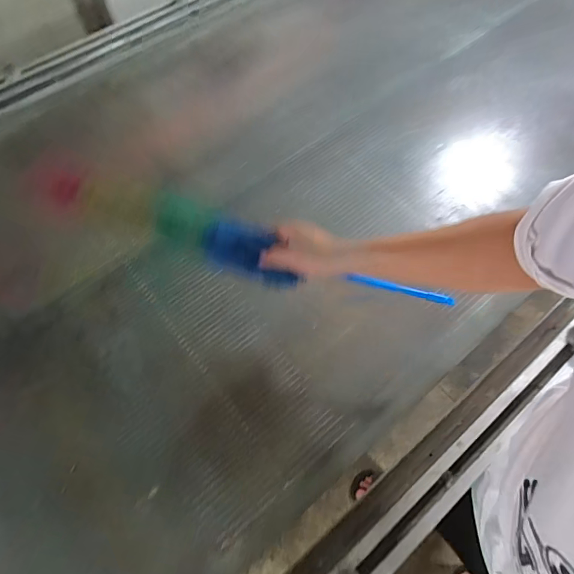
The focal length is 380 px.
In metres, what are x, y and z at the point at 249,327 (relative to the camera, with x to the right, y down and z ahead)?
(-0.067, 0.073, 0.688)

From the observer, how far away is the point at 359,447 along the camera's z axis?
1.961ft

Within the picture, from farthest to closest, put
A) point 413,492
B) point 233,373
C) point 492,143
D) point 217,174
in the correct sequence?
1. point 492,143
2. point 217,174
3. point 233,373
4. point 413,492

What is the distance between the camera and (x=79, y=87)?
102.7cm

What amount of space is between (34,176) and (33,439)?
0.619 m

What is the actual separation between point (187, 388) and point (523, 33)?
122.3 cm

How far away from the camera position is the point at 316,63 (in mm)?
978

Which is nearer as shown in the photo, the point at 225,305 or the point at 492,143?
the point at 225,305

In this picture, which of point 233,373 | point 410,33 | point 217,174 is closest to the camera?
point 233,373

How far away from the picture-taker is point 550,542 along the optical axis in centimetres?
31.9

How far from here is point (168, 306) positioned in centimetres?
70.6

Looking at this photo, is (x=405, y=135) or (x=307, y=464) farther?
(x=405, y=135)

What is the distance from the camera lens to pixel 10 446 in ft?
2.016

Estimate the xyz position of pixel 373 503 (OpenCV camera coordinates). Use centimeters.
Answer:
(12.6, 31.5, 55.6)

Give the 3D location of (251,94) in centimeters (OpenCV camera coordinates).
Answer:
(-9.6, -51.8, 103.1)

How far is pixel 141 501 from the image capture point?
56.9 centimetres

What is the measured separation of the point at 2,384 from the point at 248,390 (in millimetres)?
411

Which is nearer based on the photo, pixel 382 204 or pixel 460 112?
pixel 382 204

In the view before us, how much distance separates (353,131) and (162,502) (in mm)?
829

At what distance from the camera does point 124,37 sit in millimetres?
1024

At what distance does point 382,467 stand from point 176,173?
3.729 feet

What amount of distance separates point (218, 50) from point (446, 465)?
1111 millimetres

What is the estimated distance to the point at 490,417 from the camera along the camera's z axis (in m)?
0.572
